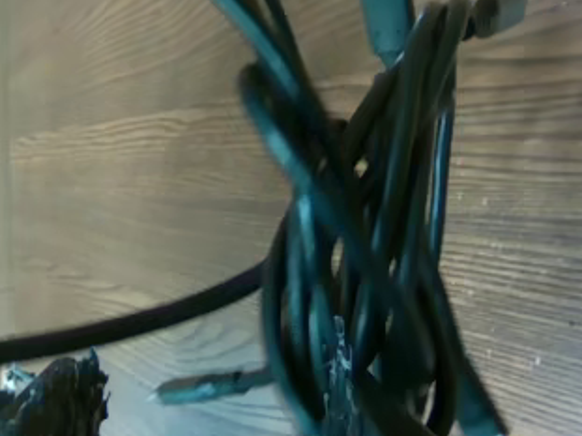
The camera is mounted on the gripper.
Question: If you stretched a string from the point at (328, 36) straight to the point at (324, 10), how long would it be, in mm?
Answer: 16mm

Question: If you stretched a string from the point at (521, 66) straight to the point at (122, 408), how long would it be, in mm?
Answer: 488mm

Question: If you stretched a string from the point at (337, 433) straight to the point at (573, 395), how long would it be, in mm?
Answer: 205mm

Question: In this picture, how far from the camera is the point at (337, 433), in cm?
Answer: 9cm

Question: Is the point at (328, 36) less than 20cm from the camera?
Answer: nope

